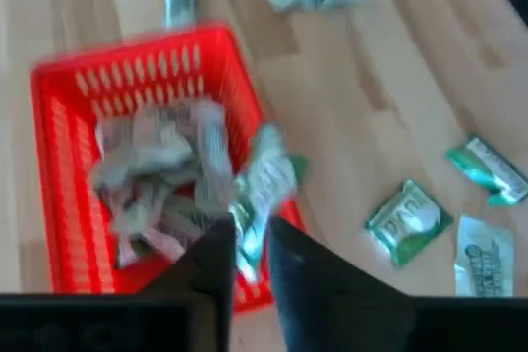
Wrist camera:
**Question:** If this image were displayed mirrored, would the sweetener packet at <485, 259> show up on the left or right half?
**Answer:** Left

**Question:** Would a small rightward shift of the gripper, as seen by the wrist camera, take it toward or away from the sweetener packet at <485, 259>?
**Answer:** Toward

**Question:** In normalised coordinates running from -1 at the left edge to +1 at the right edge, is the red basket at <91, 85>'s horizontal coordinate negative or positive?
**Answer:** Negative

